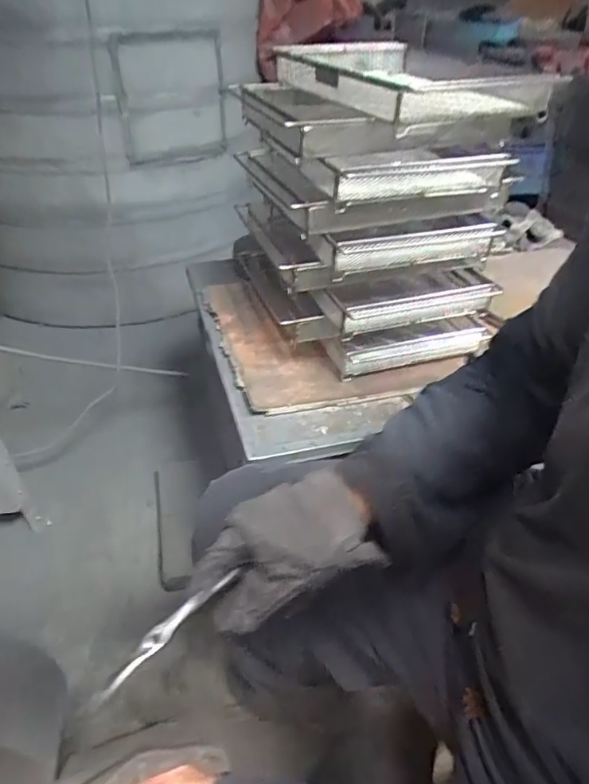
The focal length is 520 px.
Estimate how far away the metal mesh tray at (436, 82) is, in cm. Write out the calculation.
Edges: (273, 53), (547, 109)
Physical size ~ 40.5 cm
Apparent size = sqrt((547 - 273)**2 + (109 - 53)**2) = 280 px
Depth = focal length * physical size / apparent size = 520 * 40.5 / 280 = 75.2 cm
